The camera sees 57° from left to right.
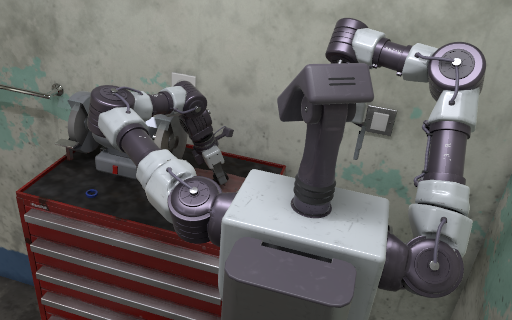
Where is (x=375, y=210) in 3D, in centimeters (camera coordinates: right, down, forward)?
(20.1, 8.5, 80.0)

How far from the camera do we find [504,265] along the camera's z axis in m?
1.285

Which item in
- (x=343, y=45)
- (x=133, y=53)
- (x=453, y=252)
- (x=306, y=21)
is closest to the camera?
(x=453, y=252)

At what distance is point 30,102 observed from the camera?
1766 millimetres

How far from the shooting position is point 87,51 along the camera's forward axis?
159.3 centimetres

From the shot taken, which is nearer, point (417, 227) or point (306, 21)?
point (417, 227)

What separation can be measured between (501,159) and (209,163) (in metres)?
0.842

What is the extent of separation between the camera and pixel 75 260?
1.345m

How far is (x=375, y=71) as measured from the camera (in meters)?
1.359

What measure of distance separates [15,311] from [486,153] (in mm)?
2054

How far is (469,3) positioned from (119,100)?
90.0cm

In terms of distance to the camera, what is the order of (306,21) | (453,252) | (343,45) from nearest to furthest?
1. (453,252)
2. (343,45)
3. (306,21)

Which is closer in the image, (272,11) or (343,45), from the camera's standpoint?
(343,45)

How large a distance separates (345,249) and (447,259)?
181 millimetres

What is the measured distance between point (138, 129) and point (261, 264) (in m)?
0.476

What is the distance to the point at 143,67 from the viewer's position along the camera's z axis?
156.3 centimetres

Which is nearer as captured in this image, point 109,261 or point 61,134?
point 109,261

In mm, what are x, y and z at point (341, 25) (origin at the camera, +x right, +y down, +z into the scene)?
(173, -273, 965)

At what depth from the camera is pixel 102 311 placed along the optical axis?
1.457m

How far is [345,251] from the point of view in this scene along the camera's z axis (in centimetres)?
71.0

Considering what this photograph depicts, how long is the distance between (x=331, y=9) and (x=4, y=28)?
1126 mm

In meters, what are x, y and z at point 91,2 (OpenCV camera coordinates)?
(-0.520, -0.498, 1.504)

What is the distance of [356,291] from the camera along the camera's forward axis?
738mm
